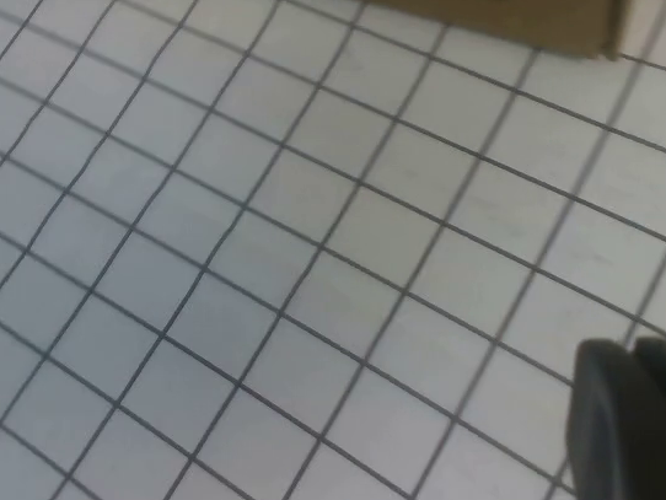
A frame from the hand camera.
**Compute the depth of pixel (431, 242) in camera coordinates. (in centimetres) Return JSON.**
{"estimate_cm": 36.3}

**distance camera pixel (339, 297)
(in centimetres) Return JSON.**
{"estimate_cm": 36.4}

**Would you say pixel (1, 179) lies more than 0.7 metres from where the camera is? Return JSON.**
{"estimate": false}

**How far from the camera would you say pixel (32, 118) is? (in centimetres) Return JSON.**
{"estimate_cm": 44.3}

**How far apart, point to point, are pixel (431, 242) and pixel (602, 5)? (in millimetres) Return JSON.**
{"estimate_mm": 130}

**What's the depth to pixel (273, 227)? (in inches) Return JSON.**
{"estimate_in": 15.1}

